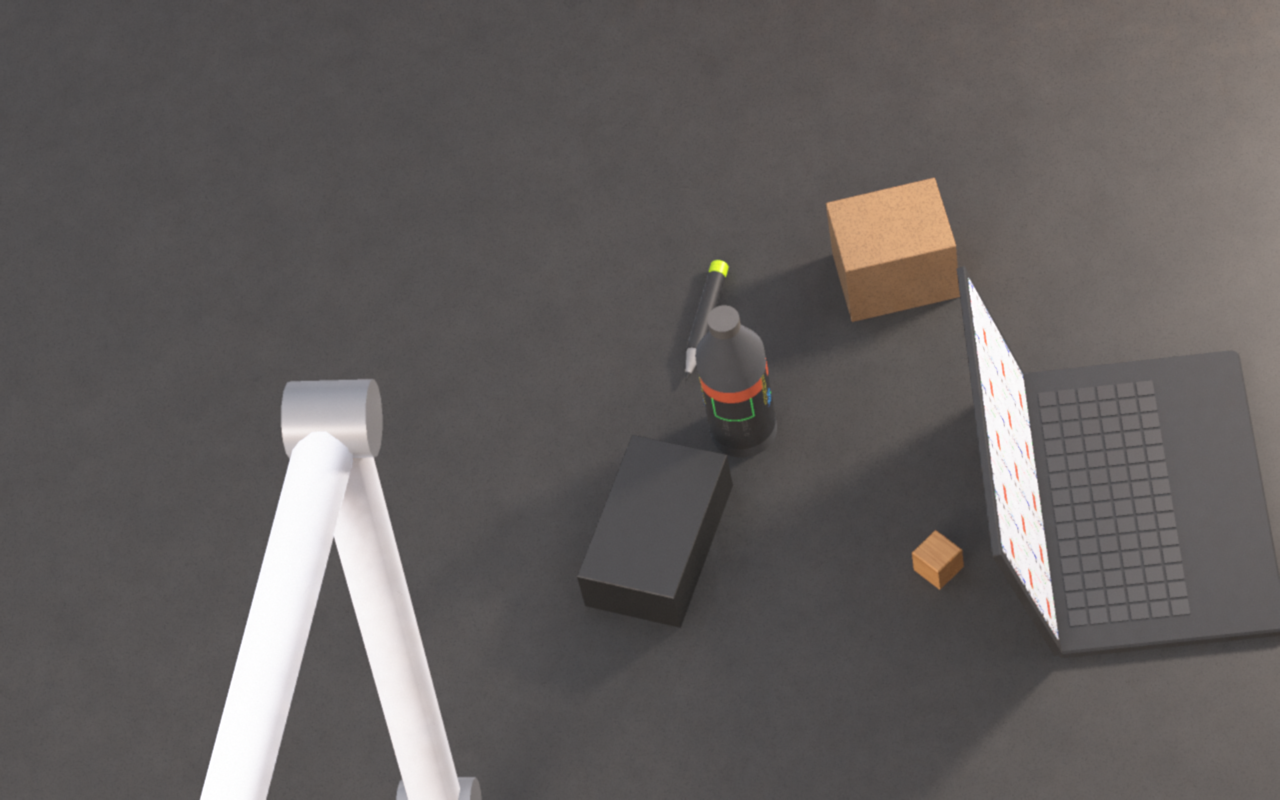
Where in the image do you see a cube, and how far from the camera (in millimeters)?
(937, 559), 3118 millimeters

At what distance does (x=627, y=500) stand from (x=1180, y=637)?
536mm

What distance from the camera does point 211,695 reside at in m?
3.176

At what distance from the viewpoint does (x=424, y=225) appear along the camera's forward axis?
3461 mm

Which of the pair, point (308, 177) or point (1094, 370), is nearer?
point (1094, 370)

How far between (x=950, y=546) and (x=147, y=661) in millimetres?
781

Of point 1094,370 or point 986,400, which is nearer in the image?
point 986,400

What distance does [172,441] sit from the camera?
3.348 meters

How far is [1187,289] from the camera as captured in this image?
329.3 cm

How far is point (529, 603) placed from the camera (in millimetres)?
3188

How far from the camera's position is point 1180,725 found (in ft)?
9.929

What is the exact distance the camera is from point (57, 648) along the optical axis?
322.8cm

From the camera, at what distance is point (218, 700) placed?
3.172 meters

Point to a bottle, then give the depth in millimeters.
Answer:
(735,386), 3147 millimeters

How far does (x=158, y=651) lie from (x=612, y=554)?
45.6 cm

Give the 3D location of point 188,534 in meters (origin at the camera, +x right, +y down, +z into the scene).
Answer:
(-0.446, 0.133, 3.282)

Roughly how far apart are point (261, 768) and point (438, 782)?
0.430 m

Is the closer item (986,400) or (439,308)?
(986,400)

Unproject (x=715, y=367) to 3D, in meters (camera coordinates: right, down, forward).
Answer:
(0.071, -0.031, 3.137)
